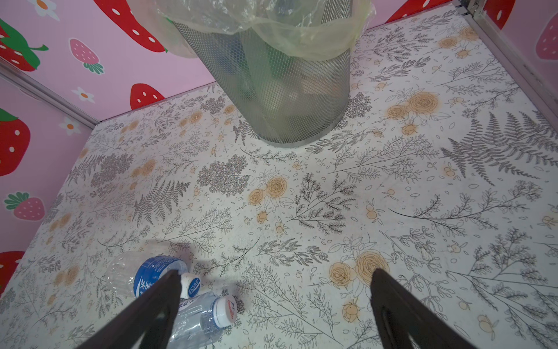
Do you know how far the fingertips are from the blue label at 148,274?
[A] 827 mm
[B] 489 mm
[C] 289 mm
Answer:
[C] 289 mm
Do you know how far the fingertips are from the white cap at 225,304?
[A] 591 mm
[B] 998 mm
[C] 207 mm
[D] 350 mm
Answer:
[C] 207 mm
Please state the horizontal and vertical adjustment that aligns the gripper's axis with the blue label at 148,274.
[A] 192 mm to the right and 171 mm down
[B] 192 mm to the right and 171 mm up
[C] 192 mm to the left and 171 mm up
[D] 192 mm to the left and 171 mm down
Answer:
[D] 192 mm to the left and 171 mm down
